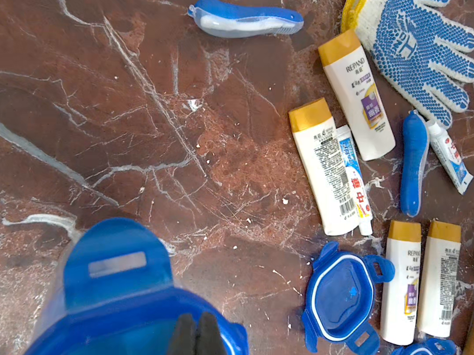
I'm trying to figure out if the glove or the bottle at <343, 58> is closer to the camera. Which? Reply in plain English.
Of the two, the glove and the bottle at <343, 58>, the one nearest the camera is the bottle.
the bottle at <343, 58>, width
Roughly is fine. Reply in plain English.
A gripper closing on the bottle at <343, 58> needs an opening of about 4 cm.
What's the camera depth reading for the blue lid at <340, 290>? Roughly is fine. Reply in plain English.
The camera is separated from the blue lid at <340, 290> by 31 cm.
